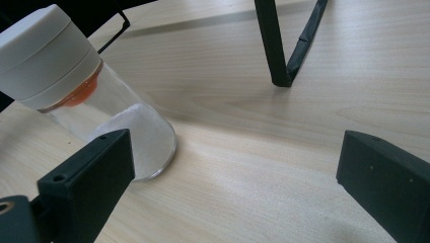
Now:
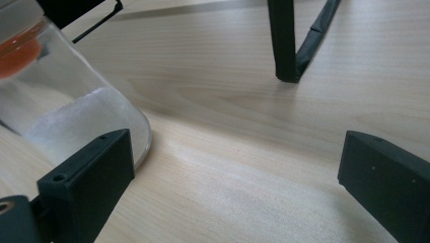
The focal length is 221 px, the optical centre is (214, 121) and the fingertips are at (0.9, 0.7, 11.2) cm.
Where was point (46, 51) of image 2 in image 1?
[103, 83]
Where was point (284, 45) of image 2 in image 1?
[276, 58]
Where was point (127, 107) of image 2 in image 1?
[157, 118]
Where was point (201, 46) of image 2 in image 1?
[206, 58]
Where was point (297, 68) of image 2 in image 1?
[289, 74]
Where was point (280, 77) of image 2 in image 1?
[275, 83]
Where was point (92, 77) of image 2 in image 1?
[130, 96]
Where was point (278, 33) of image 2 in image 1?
[269, 47]
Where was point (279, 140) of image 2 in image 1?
[278, 134]
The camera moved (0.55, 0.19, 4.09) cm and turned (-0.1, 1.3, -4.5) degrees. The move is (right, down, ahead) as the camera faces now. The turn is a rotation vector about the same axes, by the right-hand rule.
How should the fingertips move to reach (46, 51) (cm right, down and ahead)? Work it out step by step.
In image 1: (103, 83)
Lens distortion: small
With the camera's turn undone = (103, 83) rotated by (0.1, -1.3, 4.5) degrees = (100, 73)
Disparity in x = 100 − 46 = 54 px
Pixels from centre = 100 − 214 = -114 px
Depth = (focal length × move right − pixels from centre × move ahead) ÷ disparity = (221 × 0.55 − (-114) × 4.09) ÷ 54 = (121.55 − (-466.26)) ÷ 54 = 587.81 ÷ 54 = 10.9 cm
Right of the camera = (x − centre x) × depth ÷ focal length = (46 − 214) × 10.9 ÷ 221 = -8.3 cm
Down from the camera = (y − centre y) × depth ÷ focal length = (51 − 121) × 10.9 ÷ 221 = -3.5 cm
From the fingertips = (right, down, depth) − fingertips = (-8.3, -3.5, 10.9) − (0.9, 0.7, 11.2) = (-9.2, -4.2, -0.3) cm
If I closed now, would that point be between the fingertips? no
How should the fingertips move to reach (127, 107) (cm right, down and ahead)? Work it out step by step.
In image 1: (157, 118)
Lens distortion: small
With the camera's turn undone = (157, 118) rotated by (0.1, -1.3, 4.5) degrees = (152, 113)
Disparity in x = 152 − 127 = 25 px
Pixels from centre = 152 − 214 = -62 px
Depth = (focal length × move right − pixels from centre × move ahead) ÷ disparity = (221 × 0.55 − (-62) × 4.09) ÷ 25 = (121.55 − (-253.58)) ÷ 25 = 375.13 ÷ 25 = 15.0 cm
Right of the camera = (x − centre x) × depth ÷ focal length = (127 − 214) × 15.0 ÷ 221 = -5.9 cm
Down from the camera = (y − centre y) × depth ÷ focal length = (107 − 121) × 15.0 ÷ 221 = -1.0 cm
From the fingertips = (right, down, depth) − fingertips = (-5.9, -1.0, 15.0) − (0.9, 0.7, 11.2) = (-6.8, -1.7, 3.8) cm
If I closed now, would that point be between the fingertips? no
